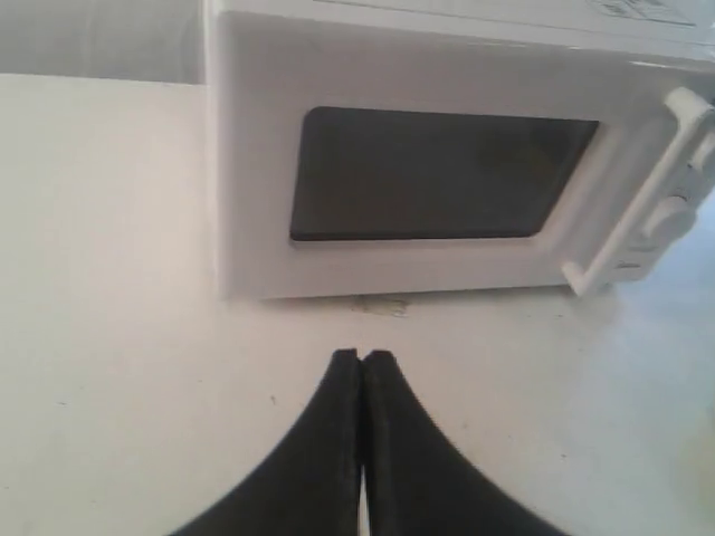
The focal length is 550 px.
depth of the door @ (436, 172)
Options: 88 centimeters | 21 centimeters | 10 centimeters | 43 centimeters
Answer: 43 centimeters
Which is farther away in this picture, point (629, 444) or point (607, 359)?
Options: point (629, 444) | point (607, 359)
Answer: point (607, 359)
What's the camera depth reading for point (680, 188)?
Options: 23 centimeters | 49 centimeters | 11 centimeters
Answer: 49 centimeters
